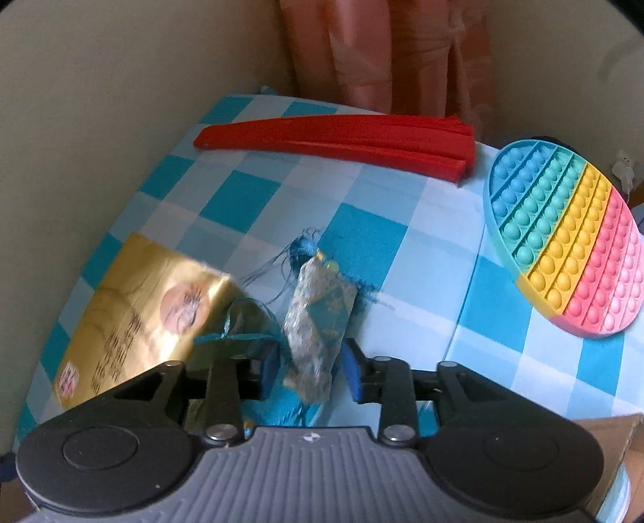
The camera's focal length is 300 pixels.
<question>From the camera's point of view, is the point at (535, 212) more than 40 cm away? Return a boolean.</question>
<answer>False</answer>
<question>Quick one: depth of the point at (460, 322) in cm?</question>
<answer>17.8 cm</answer>
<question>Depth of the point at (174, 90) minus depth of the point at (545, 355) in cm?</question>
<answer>11.0 cm</answer>
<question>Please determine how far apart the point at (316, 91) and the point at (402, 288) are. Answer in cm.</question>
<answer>39.1 cm</answer>
